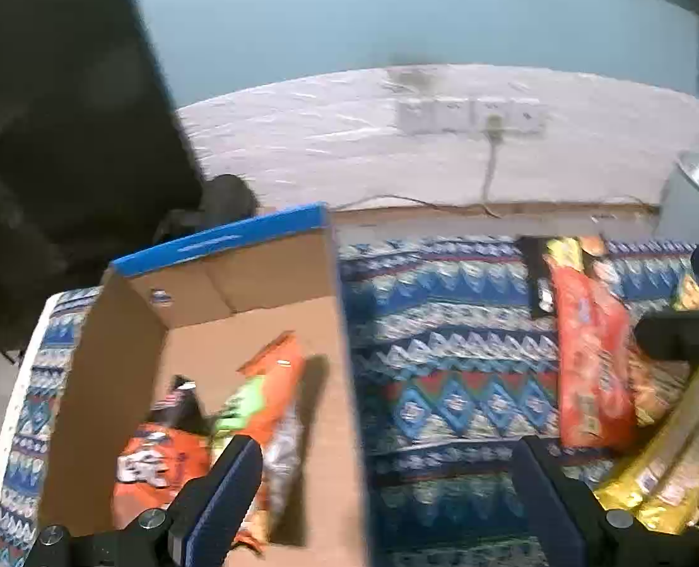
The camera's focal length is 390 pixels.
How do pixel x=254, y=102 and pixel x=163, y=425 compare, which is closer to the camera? pixel x=163, y=425
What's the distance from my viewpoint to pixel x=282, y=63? 28.6 in
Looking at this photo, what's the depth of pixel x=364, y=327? 14.1 in
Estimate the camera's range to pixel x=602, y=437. 8.7 in
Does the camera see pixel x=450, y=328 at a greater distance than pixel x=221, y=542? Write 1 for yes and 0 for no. 1
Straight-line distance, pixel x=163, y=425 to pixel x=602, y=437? 12.5 in
